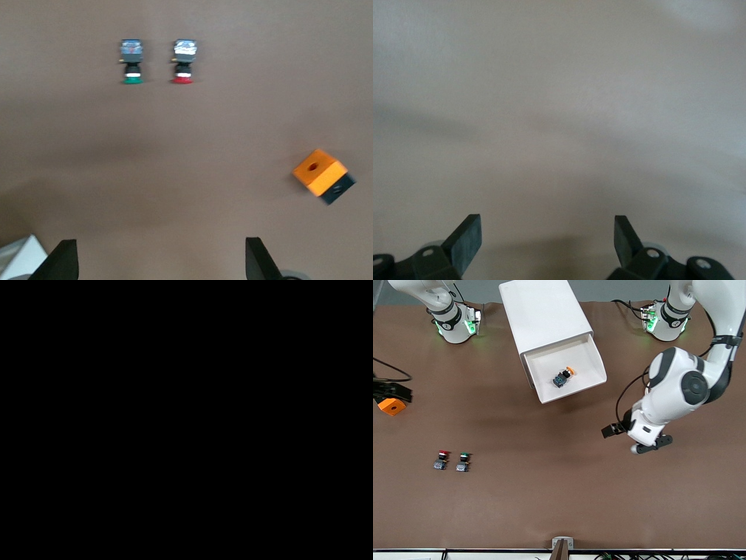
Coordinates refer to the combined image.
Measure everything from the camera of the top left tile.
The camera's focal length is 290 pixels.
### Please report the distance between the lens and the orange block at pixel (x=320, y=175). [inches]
The camera is 21.4 in from the orange block at pixel (x=320, y=175).

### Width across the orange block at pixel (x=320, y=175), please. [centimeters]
Around 9.6 cm across.

